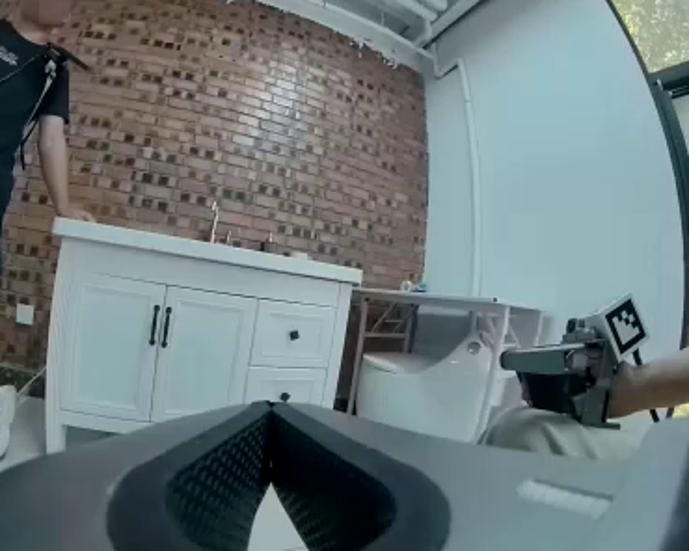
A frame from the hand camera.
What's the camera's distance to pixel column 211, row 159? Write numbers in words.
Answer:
one hundred twenty-one centimetres
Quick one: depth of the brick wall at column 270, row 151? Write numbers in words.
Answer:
one hundred thirty-eight centimetres
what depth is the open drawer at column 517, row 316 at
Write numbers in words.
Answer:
not in the image
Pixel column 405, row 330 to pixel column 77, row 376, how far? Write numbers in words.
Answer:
one hundred sixty-five centimetres
